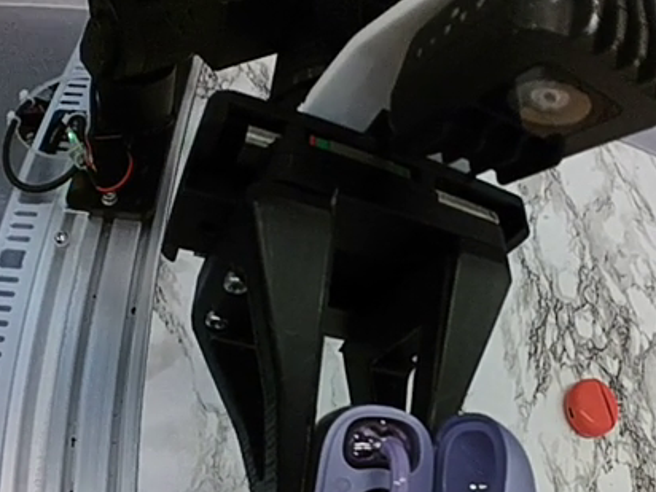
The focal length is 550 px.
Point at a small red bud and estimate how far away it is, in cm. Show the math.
Pixel: (593, 408)
Edges: (591, 379), (591, 438)
Span in the image = 438 - 379 = 59 px
Real span: about 4.9 cm
Distance = focal length * real span / span in the image = 550 * 4.9 / 59 = 45.7 cm
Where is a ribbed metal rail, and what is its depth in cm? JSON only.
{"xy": [29, 424], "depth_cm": 27.8}
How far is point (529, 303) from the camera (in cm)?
47.4
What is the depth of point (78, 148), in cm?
34.2
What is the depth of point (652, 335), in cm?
52.5
